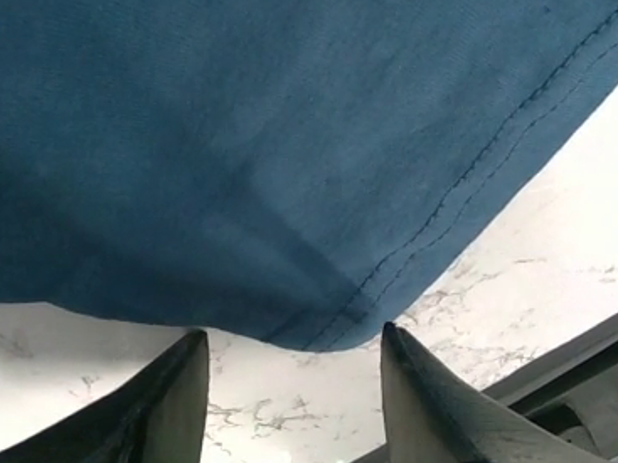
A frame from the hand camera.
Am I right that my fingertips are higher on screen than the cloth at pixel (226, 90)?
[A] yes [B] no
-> B
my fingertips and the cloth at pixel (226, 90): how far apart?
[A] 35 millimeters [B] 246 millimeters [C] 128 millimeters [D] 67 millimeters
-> D
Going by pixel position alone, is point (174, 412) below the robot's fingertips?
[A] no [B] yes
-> B
